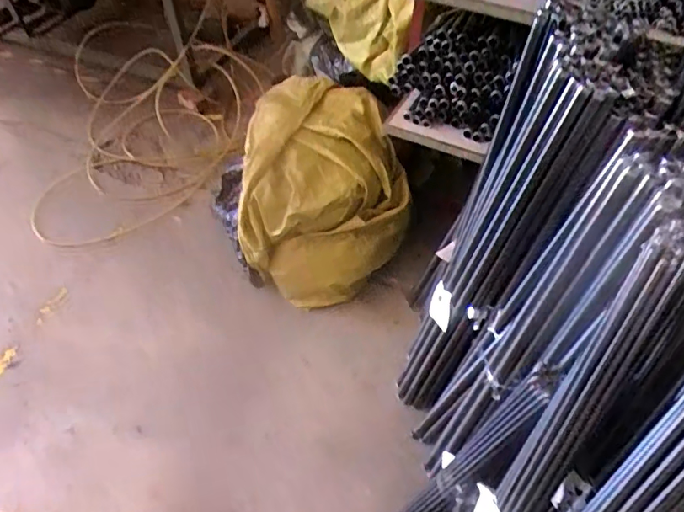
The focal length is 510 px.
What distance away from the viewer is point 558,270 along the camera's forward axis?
33.59 inches

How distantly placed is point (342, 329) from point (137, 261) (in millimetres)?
670

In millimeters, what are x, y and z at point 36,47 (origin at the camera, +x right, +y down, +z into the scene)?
(-1181, -807, 1990)

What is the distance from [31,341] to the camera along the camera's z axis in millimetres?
1424

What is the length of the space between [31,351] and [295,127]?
94.8 centimetres

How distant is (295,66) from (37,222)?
1.07 meters

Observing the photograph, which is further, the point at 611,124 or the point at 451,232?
the point at 451,232

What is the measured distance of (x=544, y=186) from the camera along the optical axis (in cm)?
85.1

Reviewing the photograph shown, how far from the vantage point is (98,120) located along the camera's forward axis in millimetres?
2021

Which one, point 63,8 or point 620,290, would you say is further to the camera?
point 63,8

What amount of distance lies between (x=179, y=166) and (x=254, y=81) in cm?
61.5

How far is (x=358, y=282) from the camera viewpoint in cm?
144.0

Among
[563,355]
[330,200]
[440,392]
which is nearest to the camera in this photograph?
[563,355]

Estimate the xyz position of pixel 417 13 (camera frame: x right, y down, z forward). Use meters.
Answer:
(0.177, -0.567, 1.204)

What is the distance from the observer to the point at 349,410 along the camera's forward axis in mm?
1330

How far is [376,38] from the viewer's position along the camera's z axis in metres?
1.44

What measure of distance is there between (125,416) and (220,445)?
25.6 centimetres

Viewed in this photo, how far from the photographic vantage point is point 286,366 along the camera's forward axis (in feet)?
4.55

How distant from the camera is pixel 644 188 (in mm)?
702

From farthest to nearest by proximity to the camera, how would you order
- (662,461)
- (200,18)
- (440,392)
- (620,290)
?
(200,18) > (440,392) > (620,290) > (662,461)

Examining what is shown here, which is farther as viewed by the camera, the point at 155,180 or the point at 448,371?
the point at 155,180

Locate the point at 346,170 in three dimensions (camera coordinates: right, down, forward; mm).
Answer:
(12, -224, 1348)

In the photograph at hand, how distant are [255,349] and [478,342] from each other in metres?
0.63
